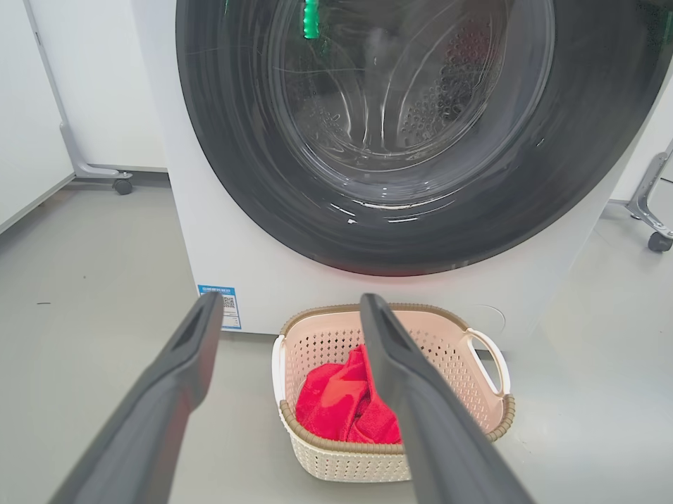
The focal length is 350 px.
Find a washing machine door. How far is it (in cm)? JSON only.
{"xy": [587, 162], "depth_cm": 34.0}
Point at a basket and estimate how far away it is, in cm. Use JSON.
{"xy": [498, 414], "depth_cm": 39.0}
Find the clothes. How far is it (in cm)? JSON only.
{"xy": [335, 401], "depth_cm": 43.9}
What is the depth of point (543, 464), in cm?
45.5
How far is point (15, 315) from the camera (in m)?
0.680
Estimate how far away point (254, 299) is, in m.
0.570
